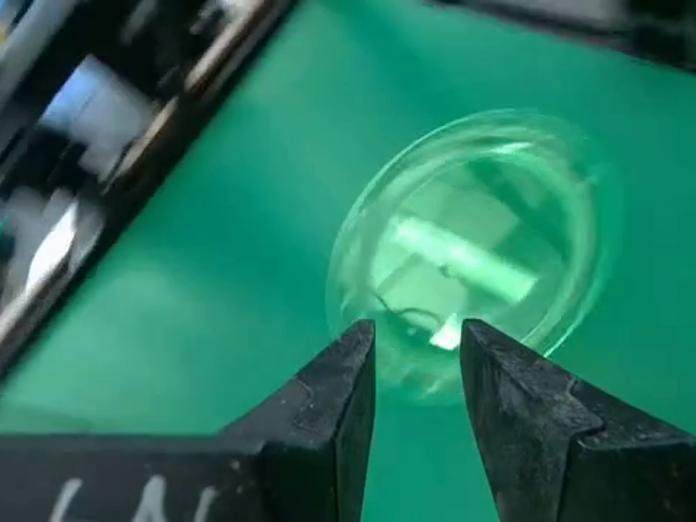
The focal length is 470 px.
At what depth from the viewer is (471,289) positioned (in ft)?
0.79

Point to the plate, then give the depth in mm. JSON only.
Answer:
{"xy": [470, 276], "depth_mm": 244}

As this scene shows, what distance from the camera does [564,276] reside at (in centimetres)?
21.0

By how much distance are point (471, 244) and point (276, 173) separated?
22.6 centimetres

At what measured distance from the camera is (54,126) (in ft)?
1.66

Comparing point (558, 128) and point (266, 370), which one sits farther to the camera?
point (266, 370)

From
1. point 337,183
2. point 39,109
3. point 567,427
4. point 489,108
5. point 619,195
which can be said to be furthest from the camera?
point 39,109

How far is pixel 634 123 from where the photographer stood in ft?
0.72

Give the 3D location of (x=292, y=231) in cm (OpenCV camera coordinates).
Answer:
(-4.3, -2.3, 36.9)

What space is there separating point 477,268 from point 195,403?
23.4 cm

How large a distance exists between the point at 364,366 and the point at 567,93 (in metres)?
0.24

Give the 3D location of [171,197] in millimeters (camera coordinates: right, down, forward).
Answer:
(-196, -70, 539)

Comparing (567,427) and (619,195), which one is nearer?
(567,427)

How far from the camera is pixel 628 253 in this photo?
0.20 m

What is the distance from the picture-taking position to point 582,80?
0.25 metres

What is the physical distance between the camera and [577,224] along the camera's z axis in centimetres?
21.5

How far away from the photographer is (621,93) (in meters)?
0.23

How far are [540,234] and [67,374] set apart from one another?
1.660 feet
